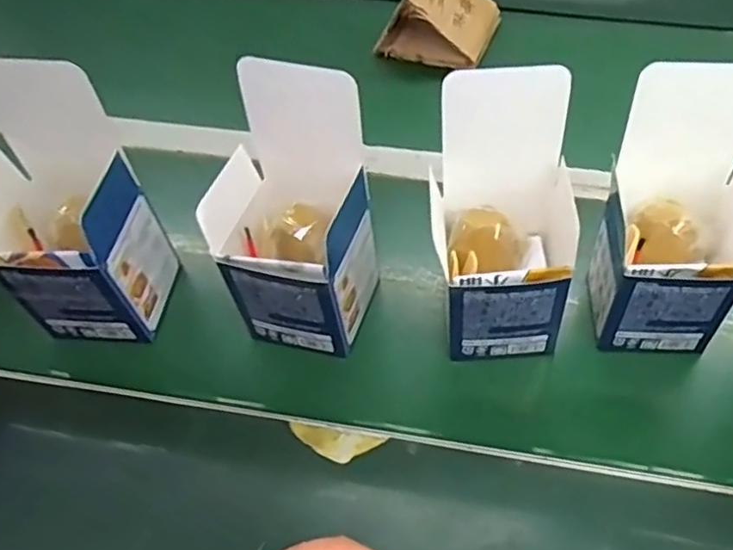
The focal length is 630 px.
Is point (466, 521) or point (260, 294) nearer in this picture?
point (466, 521)

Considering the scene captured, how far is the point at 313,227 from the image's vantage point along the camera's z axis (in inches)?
17.45

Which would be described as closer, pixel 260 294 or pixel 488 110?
pixel 488 110

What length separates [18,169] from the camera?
1.612ft

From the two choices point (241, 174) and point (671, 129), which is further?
point (241, 174)

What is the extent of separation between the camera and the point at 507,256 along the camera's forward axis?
436 mm

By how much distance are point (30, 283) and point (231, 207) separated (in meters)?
0.149

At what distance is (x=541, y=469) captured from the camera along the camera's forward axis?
40.8 centimetres

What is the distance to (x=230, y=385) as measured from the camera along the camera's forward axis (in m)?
0.574

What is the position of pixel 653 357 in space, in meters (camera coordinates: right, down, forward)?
(0.228, 0.066, 0.469)

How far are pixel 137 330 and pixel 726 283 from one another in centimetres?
42.5

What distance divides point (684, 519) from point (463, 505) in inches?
5.60

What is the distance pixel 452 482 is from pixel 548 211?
21.2 cm

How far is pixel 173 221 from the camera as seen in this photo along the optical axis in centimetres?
58.3

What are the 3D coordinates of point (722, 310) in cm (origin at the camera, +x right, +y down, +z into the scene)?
(24.8, 2.5, 40.9)

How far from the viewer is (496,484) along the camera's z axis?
40.9 centimetres

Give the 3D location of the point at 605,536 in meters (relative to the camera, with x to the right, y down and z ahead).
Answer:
(0.152, 0.167, 0.370)

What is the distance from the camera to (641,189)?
1.412 feet

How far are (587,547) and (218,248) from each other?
1.019ft

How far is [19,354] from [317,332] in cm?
24.7

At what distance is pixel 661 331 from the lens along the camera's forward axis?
0.434 meters
